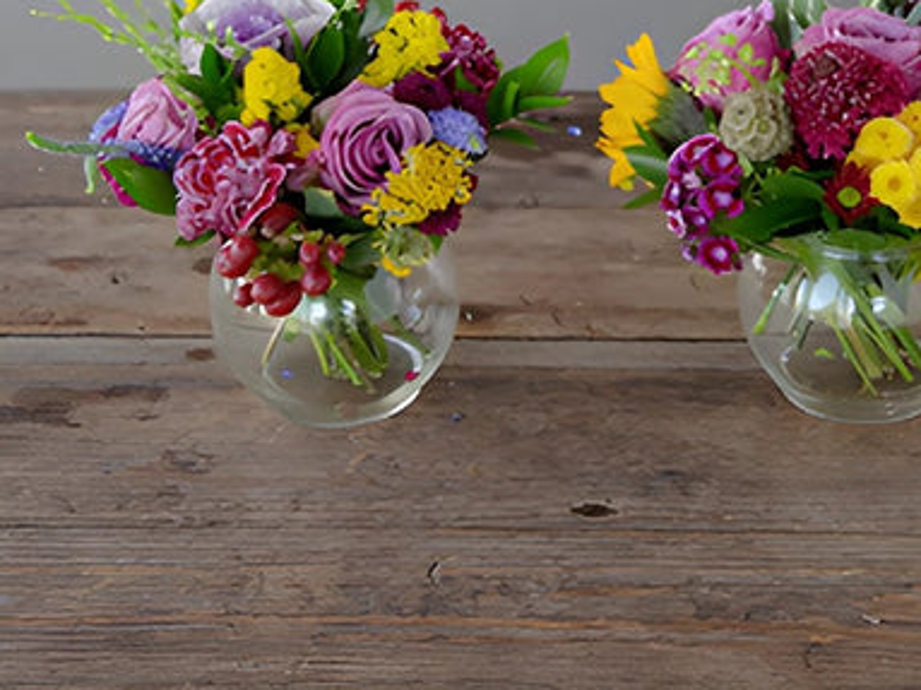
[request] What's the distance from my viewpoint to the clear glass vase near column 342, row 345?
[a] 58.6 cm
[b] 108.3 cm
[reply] b
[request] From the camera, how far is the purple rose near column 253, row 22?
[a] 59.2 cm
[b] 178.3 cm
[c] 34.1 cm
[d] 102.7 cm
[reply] d
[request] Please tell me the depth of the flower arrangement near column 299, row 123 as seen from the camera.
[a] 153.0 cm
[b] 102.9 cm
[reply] b
